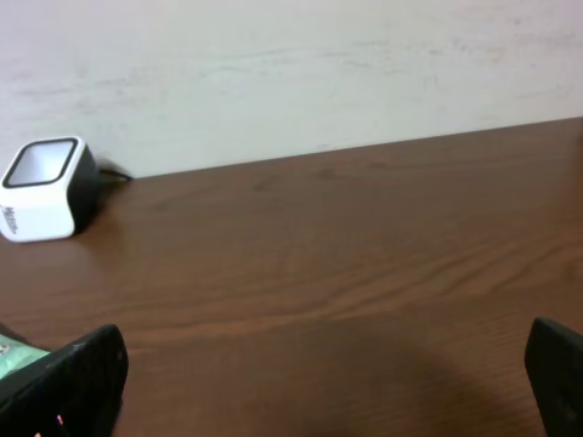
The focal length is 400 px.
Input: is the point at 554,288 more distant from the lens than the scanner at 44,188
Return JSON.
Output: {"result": false}
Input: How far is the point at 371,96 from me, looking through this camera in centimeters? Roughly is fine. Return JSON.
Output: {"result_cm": 57}
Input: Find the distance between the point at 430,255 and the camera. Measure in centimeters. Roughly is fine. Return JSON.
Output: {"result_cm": 36}
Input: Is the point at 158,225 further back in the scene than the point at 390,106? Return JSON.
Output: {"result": false}
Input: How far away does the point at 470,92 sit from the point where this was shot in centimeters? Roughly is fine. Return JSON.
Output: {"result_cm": 57}
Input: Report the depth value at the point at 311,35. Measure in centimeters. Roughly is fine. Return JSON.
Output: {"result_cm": 52}
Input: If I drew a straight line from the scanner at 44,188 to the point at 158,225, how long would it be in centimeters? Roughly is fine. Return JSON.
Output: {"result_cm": 13}
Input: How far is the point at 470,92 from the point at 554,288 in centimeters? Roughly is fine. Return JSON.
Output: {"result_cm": 37}
